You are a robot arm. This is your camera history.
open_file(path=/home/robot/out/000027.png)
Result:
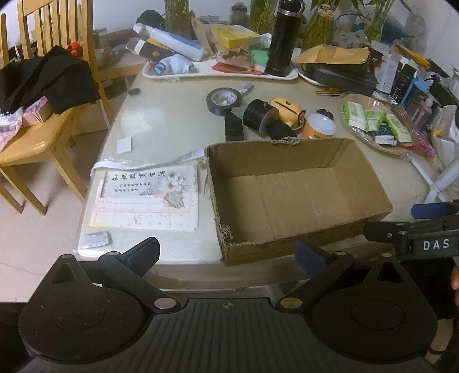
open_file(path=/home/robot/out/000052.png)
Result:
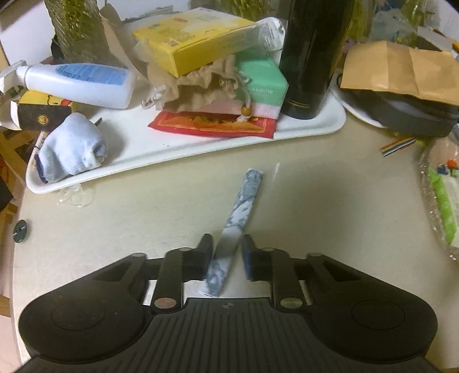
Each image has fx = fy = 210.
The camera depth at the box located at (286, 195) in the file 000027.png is thirty-one centimetres.
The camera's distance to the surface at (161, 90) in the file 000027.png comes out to forty-four centimetres.
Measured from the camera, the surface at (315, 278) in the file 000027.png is seven centimetres away.
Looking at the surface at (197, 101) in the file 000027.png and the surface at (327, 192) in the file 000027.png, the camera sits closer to the surface at (327, 192) in the file 000027.png.
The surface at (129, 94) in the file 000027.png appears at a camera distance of forty-three centimetres.
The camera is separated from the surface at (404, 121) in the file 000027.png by forty-one centimetres.
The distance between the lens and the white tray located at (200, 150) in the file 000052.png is nineteen centimetres.
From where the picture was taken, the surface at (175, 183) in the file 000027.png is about thirty-one centimetres away.
